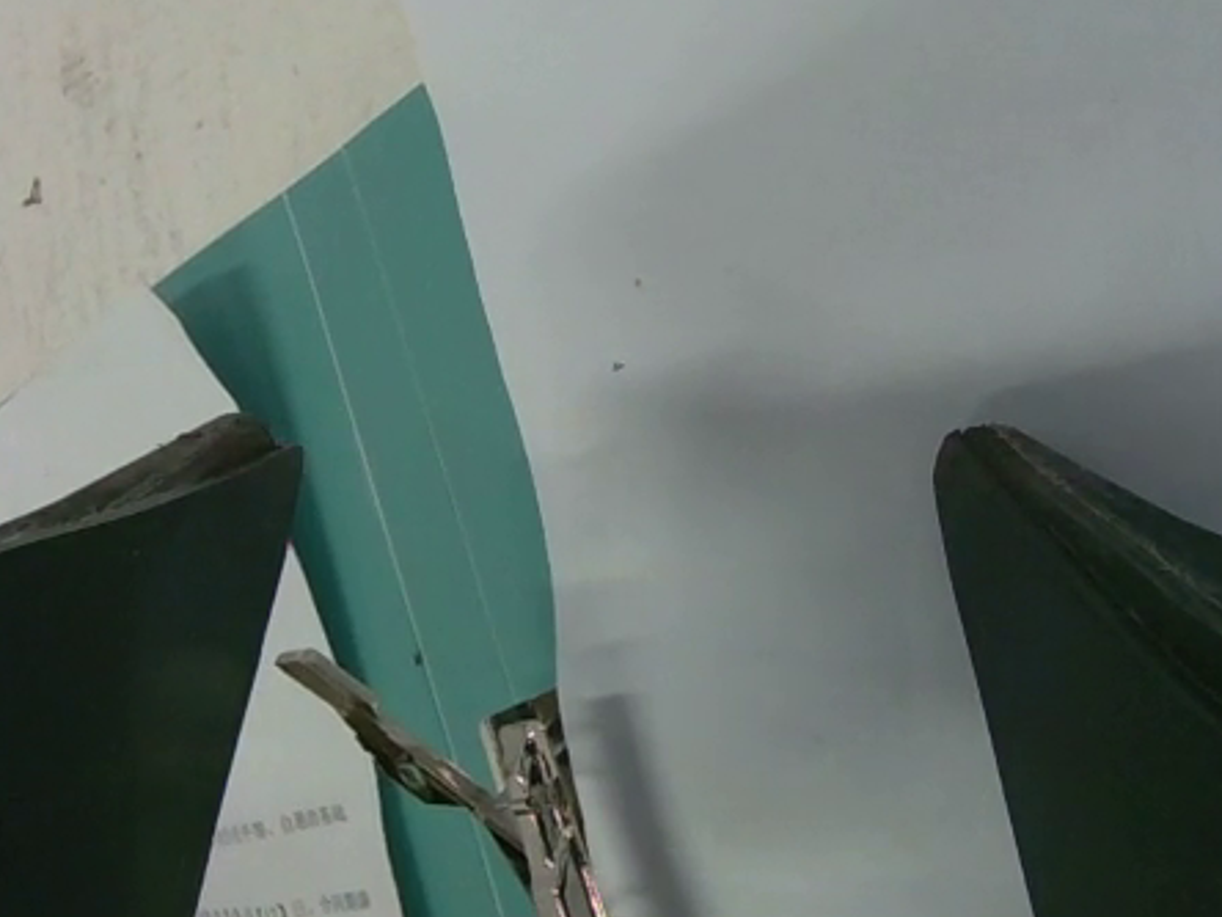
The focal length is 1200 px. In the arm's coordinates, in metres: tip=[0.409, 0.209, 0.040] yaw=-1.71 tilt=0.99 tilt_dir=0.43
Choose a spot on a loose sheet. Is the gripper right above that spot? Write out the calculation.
Loose sheet: pixel (1132, 50)
Where the gripper would land: (749, 407)
Error right in the picture ≈ 0.051 m
Error up in the picture ≈ 0.048 m
Picture right, in the arm's axes = (cos(yaw), sin(yaw)) = (cos(-1.71), sin(-1.71)) = (-0.139, -0.990)
Picture up, in the arm's axes = (-sin(yaw), cos(yaw)) = (0.990, -0.139)
Move = error right × picture right + error up × picture up = 0.051 × (-0.139, -0.990) + 0.048 × (0.990, -0.139) = (0.040, -0.057) m
Target = tip + move = (0.409, 0.209) + (0.040, -0.057) = (0.449, 0.152) m
Distance to move = √(0.040² + (-0.057)²) = 0.070 m
Lined up (within 0.02 m)? 0.070 ≥ 0.02, so no
